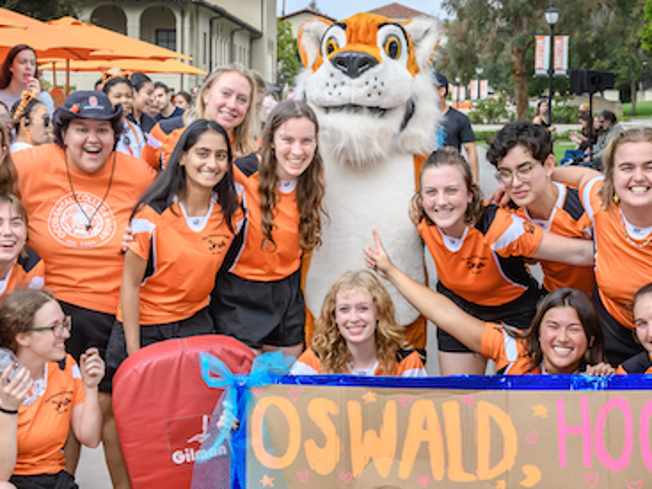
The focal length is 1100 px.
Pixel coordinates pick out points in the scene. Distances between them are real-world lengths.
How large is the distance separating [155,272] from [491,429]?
57.8 inches

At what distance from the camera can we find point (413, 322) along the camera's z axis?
473 centimetres

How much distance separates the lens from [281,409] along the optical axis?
3.82 meters

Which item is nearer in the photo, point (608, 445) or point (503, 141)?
point (608, 445)

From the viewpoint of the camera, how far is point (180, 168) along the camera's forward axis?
440cm

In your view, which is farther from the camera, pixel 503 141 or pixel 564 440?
pixel 503 141

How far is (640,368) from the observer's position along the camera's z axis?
3975mm

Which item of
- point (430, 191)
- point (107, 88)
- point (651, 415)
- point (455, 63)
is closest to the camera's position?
point (651, 415)

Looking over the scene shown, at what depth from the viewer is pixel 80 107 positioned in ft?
14.6

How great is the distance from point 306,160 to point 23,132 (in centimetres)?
290

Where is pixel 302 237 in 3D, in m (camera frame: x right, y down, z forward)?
(-0.09, -0.03, 4.56)

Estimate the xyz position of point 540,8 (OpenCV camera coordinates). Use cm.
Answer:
(991, -1085, 5091)

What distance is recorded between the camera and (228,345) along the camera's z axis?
4139 mm

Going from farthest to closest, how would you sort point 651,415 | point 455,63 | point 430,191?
point 455,63 → point 430,191 → point 651,415

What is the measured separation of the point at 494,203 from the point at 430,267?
1.35 ft

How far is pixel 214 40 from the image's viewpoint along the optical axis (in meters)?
63.1

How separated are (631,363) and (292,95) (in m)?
2.06

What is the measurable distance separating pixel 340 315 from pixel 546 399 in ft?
2.57

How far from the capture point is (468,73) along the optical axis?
5272 cm

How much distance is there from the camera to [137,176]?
4.69m

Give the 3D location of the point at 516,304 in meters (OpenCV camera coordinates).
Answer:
(0.79, 0.25, 4.56)

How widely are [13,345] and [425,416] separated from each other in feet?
4.79

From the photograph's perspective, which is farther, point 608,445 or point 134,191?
point 134,191
